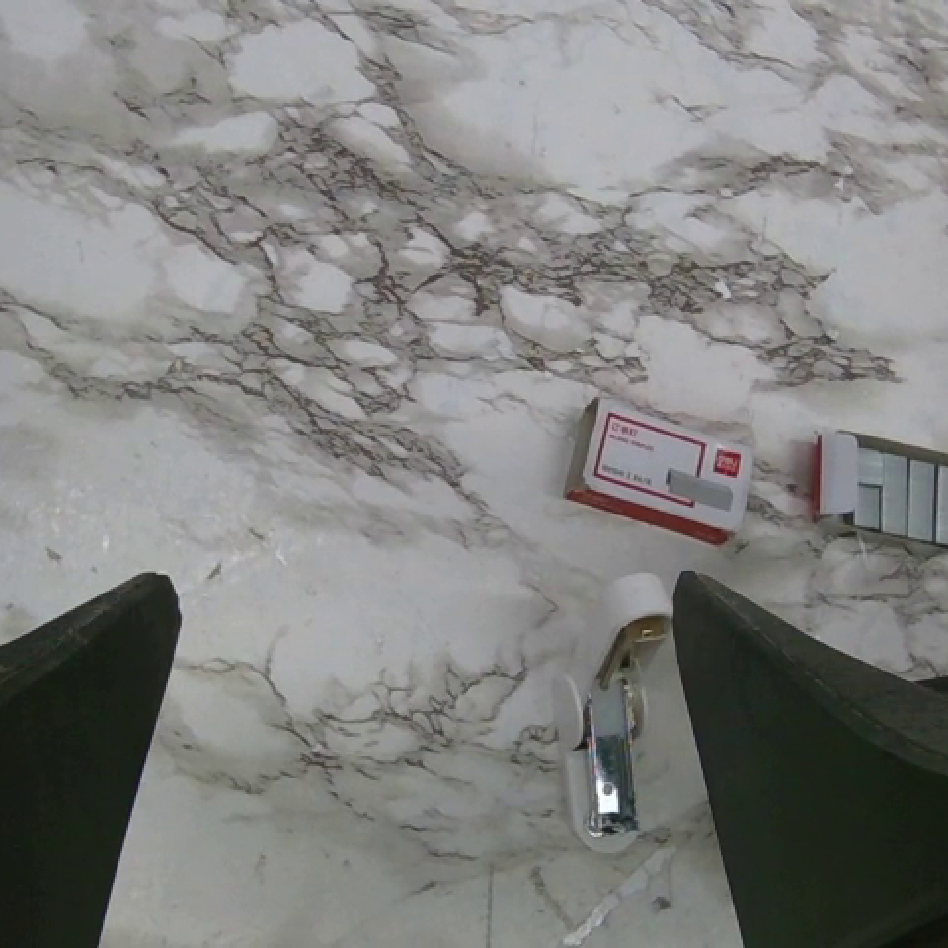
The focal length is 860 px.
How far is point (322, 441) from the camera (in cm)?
32.4
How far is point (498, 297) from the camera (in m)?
0.350
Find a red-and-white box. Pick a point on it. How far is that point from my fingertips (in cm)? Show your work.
Where the fingertips would meet: pixel (422, 593), depth: about 14.9 cm
Red-and-white box: pixel (662, 474), depth: about 33.2 cm
Forward = object depth - fingertip depth = 33.2 - 14.9 = 18.3 cm
Right of the fingertips: about 8.4 cm
Down from the fingertips: about -2.2 cm
Straight-line distance = sqrt(forward^2 + right^2 + down^2) = sqrt(18.3^2 + 8.4^2 + (-2.2)^2) = 20.3 cm
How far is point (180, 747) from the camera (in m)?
0.295
